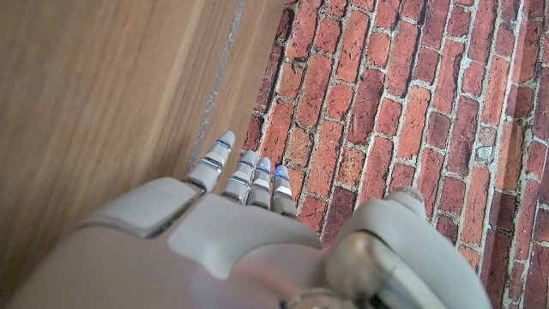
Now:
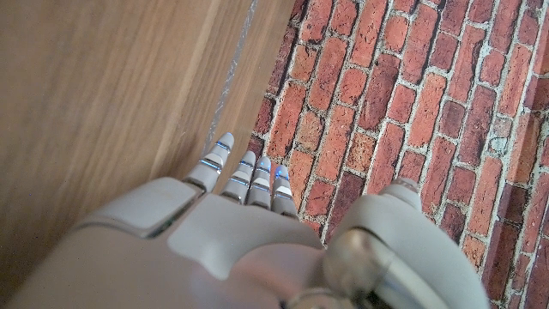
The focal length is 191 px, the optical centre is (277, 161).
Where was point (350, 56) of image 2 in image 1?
[335, 72]
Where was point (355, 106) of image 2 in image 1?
[343, 120]
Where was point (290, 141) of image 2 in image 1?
[280, 158]
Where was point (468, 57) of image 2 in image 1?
[450, 69]
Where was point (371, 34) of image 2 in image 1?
[354, 51]
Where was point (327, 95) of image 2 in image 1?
[314, 111]
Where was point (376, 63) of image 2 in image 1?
[361, 78]
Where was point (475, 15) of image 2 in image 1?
[453, 30]
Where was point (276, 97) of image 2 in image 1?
[264, 115]
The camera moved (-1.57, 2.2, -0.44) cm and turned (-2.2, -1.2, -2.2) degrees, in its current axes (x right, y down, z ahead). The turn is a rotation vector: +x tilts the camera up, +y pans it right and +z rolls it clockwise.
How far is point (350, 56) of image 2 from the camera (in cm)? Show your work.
Match in image 1: (335, 72)
Lens distortion: small, but non-square pixels can throw off triangulation
Estimated depth: about 48.8 cm
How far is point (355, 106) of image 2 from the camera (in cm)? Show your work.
Match in image 1: (343, 120)
Lens distortion: small
Without the rotation = (343, 120) rotated by (2.2, 1.2, 2.2) degrees = (350, 115)
Shift in y = 115 - 106 = 9 px, too small to triangulate
Estimated depth: about 48.5 cm
